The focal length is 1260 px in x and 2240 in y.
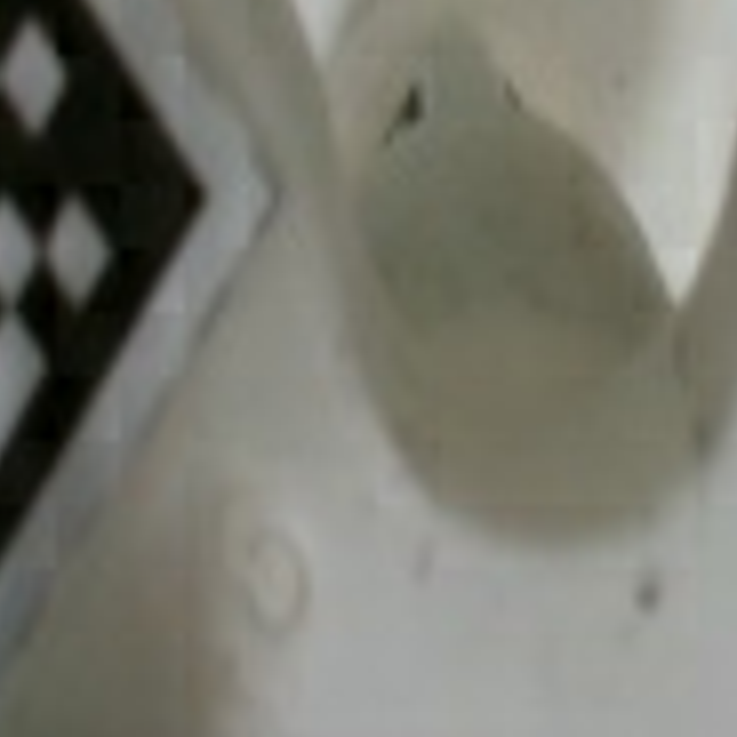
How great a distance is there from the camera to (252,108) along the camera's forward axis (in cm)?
6.3

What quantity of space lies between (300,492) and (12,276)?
1.6cm

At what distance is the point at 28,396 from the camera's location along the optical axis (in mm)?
66

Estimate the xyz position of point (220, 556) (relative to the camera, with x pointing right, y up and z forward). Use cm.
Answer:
(-0.8, -0.6, 6.9)

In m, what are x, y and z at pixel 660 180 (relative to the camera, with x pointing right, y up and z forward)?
(0.042, 0.015, 0.179)

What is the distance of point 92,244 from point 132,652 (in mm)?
14

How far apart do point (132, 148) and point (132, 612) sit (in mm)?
15

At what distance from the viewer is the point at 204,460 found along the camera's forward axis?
6.7 centimetres

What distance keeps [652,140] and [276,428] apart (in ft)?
0.40

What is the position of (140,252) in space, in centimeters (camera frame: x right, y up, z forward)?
(-1.1, 0.3, 6.4)

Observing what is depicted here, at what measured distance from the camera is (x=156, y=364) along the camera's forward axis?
66 mm

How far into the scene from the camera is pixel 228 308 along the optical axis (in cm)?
6.5

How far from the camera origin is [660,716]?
7.1cm

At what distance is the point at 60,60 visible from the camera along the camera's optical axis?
61mm

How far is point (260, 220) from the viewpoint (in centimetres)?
6.4

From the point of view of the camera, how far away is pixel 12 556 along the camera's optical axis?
0.07 metres
